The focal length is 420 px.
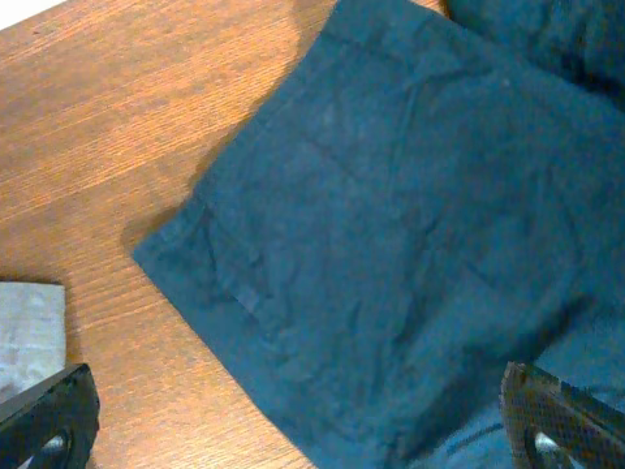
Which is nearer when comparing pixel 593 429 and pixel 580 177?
pixel 593 429

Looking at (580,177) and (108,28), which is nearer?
(580,177)

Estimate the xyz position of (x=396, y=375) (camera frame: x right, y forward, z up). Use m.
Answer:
(0.060, 0.305, -0.102)

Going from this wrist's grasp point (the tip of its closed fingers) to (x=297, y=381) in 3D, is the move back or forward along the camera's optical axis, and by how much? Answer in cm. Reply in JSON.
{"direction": "forward", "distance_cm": 21.4}

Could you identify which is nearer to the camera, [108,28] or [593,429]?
[593,429]

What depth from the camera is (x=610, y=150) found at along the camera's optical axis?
1.001ft

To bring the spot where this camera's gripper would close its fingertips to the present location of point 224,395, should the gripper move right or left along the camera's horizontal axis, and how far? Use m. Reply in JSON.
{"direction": "left", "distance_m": 0.062}

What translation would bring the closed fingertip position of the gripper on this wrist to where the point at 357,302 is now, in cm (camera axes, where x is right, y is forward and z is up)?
(3.6, 21.4, -1.6)

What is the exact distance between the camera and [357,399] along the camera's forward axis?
12.03 inches

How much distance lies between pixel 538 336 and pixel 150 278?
0.938ft

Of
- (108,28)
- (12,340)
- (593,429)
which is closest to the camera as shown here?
(593,429)

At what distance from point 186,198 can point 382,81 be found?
171 mm

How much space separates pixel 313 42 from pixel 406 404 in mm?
275

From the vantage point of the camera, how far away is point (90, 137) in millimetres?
324

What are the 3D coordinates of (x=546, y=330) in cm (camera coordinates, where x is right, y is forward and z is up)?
(16.5, 30.0, -6.8)

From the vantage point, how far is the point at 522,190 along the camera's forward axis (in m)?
0.307

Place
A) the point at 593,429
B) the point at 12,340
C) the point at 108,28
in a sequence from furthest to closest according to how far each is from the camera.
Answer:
the point at 108,28 > the point at 12,340 > the point at 593,429

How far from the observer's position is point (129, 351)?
31.6cm

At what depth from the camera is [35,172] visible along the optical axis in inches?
12.82

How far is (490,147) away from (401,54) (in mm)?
95

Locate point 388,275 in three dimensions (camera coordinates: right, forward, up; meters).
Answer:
(0.055, 0.309, -0.030)

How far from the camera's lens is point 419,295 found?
12.09 inches

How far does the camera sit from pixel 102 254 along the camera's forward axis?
1.051 ft

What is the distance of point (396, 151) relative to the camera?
313 mm

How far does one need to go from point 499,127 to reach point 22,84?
1.213ft

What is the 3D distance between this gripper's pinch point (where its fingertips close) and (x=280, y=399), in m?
0.231

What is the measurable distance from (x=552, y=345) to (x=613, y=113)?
0.171 meters
